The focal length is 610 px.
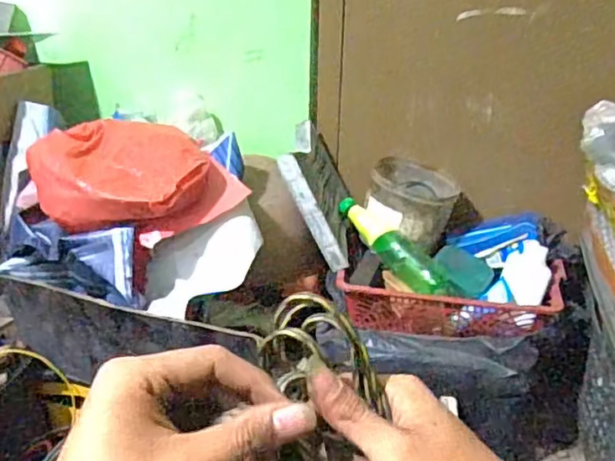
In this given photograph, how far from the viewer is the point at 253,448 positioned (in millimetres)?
277

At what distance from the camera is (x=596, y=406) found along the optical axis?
34.48 inches

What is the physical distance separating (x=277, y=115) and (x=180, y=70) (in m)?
0.181

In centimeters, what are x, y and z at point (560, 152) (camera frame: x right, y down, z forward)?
(40.9, -12.5, 97.8)

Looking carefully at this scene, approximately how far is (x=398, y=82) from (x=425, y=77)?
4.6cm

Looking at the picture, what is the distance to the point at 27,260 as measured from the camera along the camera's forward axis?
0.839 metres

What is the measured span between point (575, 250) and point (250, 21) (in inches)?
25.30

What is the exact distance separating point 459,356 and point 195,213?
438mm

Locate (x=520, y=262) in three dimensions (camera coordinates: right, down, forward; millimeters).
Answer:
(335, 51, 952)

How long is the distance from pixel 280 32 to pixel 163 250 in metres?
0.410

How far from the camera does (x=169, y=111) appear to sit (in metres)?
1.056

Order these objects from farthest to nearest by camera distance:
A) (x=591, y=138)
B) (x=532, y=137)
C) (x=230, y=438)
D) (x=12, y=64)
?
(x=532, y=137)
(x=12, y=64)
(x=591, y=138)
(x=230, y=438)

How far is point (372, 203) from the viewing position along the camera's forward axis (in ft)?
3.320

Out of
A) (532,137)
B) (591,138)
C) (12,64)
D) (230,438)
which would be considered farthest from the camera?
(532,137)

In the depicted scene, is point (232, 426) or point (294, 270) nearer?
point (232, 426)

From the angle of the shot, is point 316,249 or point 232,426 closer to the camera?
point 232,426

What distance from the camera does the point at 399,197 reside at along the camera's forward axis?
37.21 inches

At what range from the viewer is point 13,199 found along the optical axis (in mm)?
877

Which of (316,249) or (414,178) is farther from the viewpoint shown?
(414,178)

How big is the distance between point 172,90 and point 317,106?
0.254 meters

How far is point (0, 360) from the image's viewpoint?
2.902 feet

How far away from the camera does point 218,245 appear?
0.829 meters

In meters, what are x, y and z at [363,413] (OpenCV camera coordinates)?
(0.029, 0.095, 0.313)
